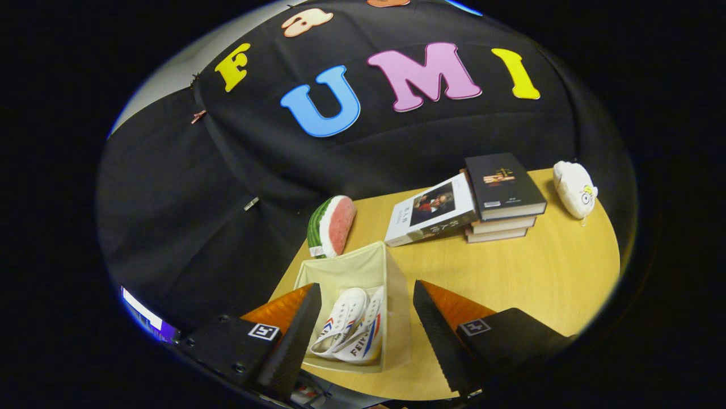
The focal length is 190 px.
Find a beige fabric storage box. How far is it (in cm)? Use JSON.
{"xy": [392, 284], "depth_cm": 29.4}
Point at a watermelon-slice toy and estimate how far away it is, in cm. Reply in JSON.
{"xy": [332, 225], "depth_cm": 59.2}
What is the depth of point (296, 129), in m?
0.724
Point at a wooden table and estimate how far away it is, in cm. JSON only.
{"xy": [511, 272], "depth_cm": 30.1}
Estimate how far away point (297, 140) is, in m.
0.767
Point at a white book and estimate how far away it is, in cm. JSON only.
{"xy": [431, 216], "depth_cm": 45.5}
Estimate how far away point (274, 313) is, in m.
0.091
